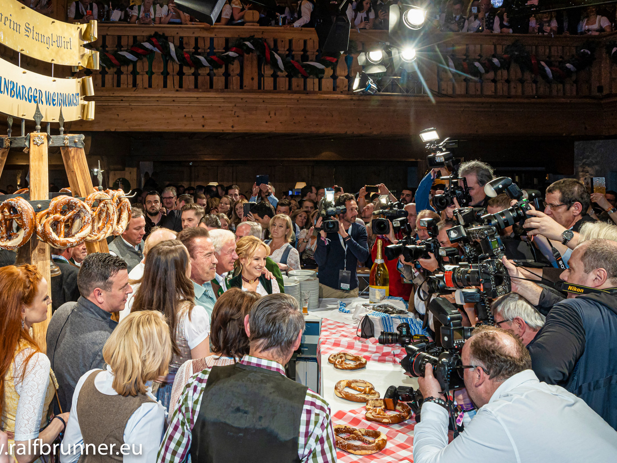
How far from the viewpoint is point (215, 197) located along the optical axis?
8617mm

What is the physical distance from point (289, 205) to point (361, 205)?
0.99 m

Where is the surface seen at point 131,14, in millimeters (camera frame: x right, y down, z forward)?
(-2936, -3604, 8279)

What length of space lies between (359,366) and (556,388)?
4.77 ft

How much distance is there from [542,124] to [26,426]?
9.02 meters

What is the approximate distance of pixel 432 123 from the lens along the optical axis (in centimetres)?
862

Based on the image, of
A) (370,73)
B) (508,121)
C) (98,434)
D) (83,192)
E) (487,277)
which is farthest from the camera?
(508,121)

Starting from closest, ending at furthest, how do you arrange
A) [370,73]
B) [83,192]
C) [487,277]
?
[487,277]
[83,192]
[370,73]

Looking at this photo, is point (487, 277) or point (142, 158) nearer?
point (487, 277)

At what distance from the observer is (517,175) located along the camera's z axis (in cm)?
1162

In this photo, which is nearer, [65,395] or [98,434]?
[98,434]

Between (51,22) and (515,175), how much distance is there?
10530 millimetres

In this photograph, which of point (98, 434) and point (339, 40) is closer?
point (98, 434)

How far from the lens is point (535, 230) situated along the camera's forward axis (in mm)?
2754

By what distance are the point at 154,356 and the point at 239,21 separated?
287 inches

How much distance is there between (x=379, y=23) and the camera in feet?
28.1

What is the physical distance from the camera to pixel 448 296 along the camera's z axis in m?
2.70

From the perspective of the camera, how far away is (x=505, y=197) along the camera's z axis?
3.10 meters

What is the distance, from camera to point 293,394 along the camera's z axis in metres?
1.53

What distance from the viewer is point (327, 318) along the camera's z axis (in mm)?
4090

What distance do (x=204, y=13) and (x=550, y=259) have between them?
9.74 feet

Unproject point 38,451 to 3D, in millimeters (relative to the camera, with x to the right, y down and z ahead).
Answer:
(-1019, 830, 1882)

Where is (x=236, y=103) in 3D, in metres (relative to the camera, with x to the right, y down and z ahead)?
(-1.14, -2.02, 7.96)
